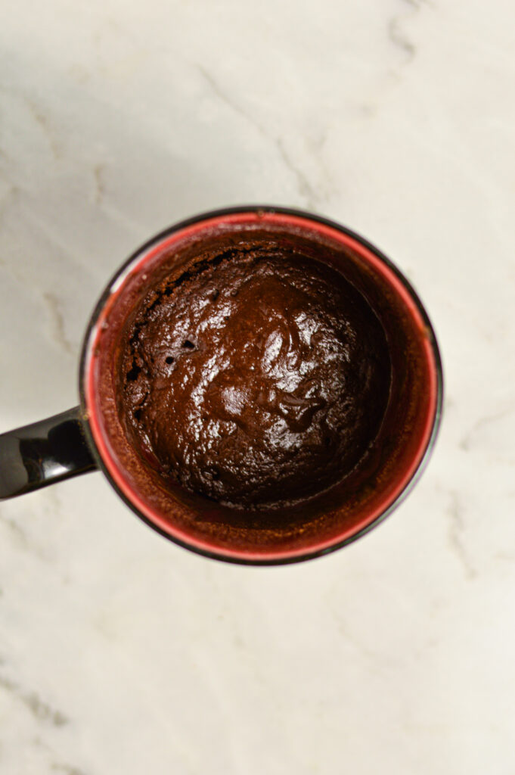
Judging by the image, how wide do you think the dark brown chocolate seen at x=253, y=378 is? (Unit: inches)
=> about 2.8 in
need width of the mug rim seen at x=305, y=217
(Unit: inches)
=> about 3.2 in
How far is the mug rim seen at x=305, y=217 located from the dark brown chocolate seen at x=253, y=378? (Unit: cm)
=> about 5.3 cm
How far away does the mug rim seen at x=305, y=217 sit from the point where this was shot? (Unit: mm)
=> about 197 mm
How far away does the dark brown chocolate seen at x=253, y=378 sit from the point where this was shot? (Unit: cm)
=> about 23.4 cm
